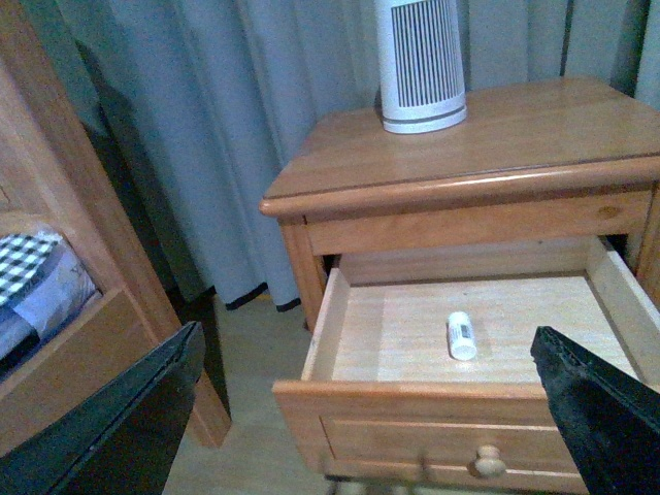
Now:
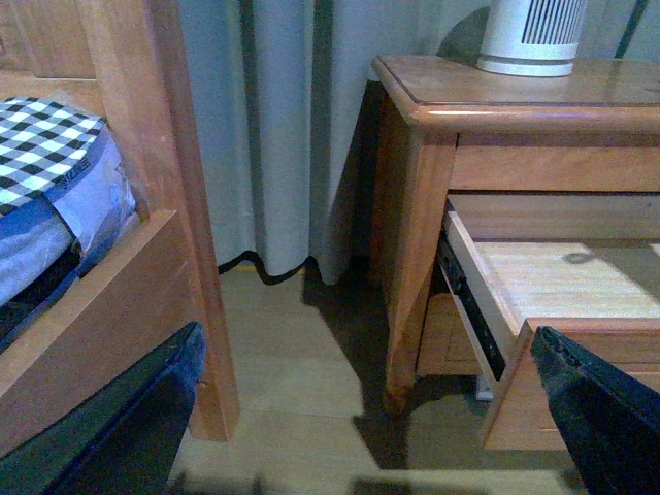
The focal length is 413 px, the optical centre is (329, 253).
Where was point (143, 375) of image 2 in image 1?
on the gripper
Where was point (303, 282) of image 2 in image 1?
hidden
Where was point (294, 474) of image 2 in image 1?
out of view
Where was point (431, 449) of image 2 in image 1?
out of view
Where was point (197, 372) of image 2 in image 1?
on the gripper
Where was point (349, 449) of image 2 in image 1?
out of view
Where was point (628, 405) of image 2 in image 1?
on the gripper
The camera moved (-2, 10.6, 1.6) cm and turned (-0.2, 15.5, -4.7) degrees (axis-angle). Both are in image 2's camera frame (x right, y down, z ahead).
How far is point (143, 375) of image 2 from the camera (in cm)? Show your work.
Same point in image 1: it moves with the camera, so can't triangulate
Estimated depth ≈ 7.8 cm
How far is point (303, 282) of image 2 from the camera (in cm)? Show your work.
Same point in image 1: hidden, so can't triangulate
Estimated depth ≈ 100.1 cm
